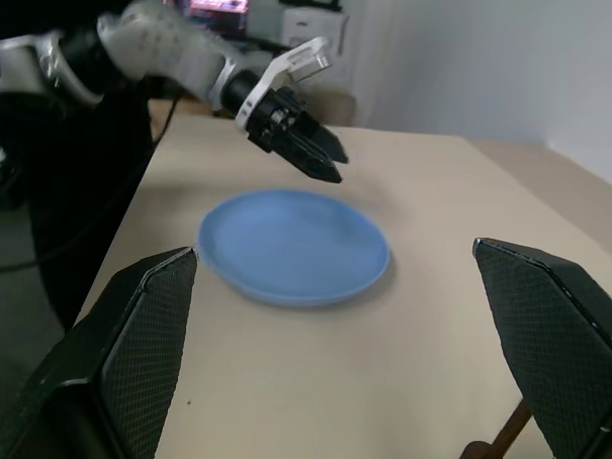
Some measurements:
Which one is farther, camera-wise: point (191,29) or point (279,193)?
1: point (279,193) 2: point (191,29)
-> 1
Is point (449,449) nearer the camera than point (143,77), or is it the reverse?
1: point (143,77) 2: point (449,449)
-> 2
At what distance from the camera does point (176,57) appear?
1: 0.379 meters 2: 0.605 meters 3: 0.148 meters 4: 0.237 meters
-> 1
Say the depth of point (142,262).
1: 0.026 meters 2: 0.080 meters 3: 0.055 meters 4: 0.038 meters
-> 2
Is point (100,333) less than 0.088 meters out from the lens?
1: Yes 2: No
-> 1
